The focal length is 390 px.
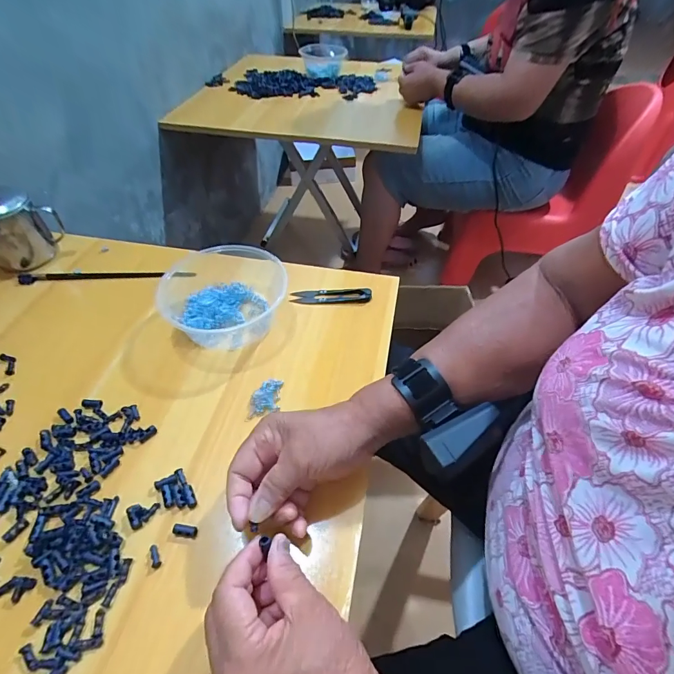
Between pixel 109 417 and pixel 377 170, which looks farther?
pixel 377 170

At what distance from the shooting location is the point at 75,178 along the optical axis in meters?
0.671

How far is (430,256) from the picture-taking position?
1.356 metres

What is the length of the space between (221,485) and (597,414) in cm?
29.4

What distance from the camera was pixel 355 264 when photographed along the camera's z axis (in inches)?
51.67

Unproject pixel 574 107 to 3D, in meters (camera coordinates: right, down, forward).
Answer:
(0.514, -0.496, 0.847)

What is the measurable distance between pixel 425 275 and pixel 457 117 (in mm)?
469

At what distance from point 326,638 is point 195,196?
106.3 cm

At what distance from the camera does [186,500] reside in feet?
1.092

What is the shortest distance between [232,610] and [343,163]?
5.413 ft

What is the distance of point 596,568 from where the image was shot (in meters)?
0.196

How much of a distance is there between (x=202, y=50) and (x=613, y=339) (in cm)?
114.1

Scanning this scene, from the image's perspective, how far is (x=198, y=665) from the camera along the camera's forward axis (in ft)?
0.886

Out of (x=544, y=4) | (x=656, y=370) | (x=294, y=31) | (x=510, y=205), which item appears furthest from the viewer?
(x=294, y=31)

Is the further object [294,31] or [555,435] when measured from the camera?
[294,31]

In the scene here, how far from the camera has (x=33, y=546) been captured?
1.018 feet

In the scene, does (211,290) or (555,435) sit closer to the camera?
(555,435)

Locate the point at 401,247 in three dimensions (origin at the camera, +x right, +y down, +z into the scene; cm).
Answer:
(22.9, -31.9, 138.6)

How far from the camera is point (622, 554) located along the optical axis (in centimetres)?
19.0

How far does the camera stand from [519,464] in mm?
325

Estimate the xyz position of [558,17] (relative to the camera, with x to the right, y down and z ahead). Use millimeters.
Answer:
(398, -575, 703)

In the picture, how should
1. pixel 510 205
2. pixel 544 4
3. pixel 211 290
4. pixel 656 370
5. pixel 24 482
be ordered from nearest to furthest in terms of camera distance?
1. pixel 656 370
2. pixel 24 482
3. pixel 211 290
4. pixel 544 4
5. pixel 510 205

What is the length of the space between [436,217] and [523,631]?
4.352ft
